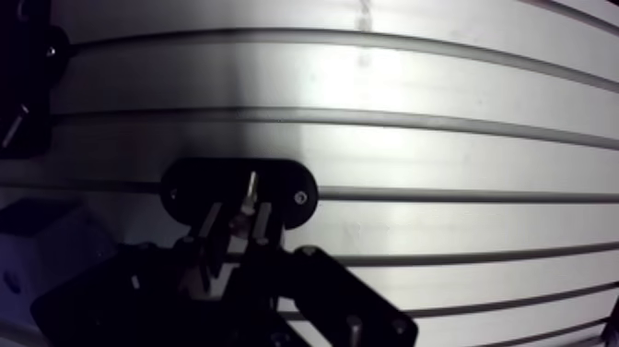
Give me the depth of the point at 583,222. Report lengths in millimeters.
242 millimeters
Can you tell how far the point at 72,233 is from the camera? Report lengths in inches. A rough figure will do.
8 inches
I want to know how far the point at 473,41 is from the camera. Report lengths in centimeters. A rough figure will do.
20 centimeters
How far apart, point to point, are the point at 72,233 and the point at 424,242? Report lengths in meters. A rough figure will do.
0.25 meters
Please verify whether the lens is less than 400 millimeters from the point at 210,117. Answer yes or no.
yes
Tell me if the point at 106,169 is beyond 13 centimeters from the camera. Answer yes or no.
yes
